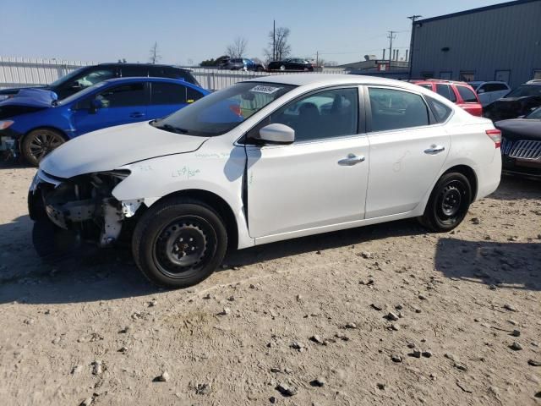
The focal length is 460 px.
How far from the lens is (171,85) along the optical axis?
29.3ft

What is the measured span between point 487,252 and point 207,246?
2.93m

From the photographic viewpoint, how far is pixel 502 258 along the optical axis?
4.60 meters

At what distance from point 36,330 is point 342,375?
2.09m

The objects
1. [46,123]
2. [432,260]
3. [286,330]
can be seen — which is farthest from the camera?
[46,123]

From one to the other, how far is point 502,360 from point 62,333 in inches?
115

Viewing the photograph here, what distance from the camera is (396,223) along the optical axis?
5559mm

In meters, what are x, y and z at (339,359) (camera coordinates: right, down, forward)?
(0.44, 1.00, 2.94)

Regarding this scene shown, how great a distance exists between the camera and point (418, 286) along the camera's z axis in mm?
3963

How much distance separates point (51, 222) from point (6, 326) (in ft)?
3.50

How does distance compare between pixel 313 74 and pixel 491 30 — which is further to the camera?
pixel 491 30

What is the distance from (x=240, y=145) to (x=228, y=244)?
865mm

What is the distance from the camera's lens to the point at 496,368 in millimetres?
2883

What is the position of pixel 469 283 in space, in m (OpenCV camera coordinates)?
(1.75, 0.71, 4.03)

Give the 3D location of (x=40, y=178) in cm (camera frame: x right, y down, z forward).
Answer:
(-190, -20, 380)

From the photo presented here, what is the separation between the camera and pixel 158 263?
361 cm

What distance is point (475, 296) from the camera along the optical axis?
12.5 feet

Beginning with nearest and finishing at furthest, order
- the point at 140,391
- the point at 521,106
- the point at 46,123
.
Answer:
the point at 140,391 → the point at 46,123 → the point at 521,106

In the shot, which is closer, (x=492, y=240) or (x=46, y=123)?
(x=492, y=240)

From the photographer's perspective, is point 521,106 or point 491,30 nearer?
point 521,106

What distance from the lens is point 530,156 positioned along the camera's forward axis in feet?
23.9

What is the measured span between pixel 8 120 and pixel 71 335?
5915 mm

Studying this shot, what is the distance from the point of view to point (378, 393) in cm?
263
